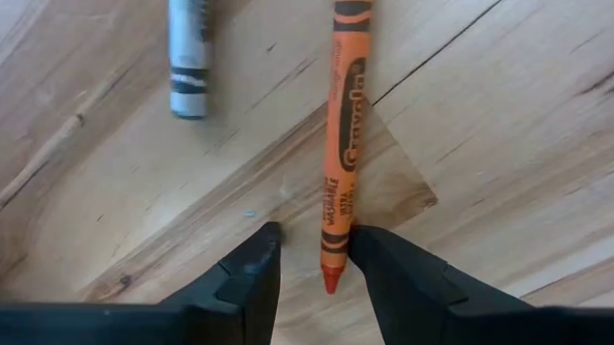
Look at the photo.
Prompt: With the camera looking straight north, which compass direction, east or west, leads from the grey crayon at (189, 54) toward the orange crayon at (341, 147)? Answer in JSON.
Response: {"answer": "east"}

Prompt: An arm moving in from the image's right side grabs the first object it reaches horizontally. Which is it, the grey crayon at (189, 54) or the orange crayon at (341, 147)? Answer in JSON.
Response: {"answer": "the orange crayon"}

